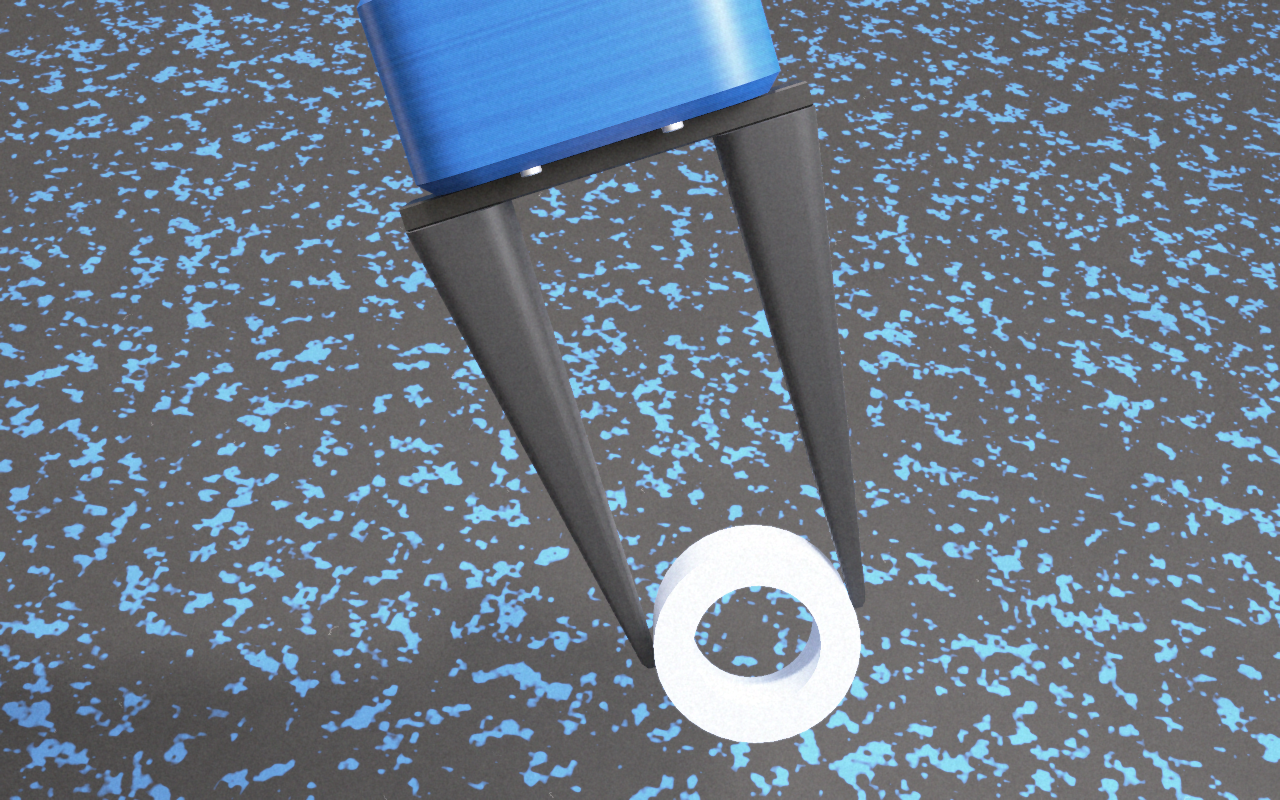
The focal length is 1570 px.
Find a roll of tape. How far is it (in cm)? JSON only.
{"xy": [773, 694], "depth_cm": 40.0}
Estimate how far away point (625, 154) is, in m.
0.364
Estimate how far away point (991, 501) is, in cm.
79.4
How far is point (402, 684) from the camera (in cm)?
68.2
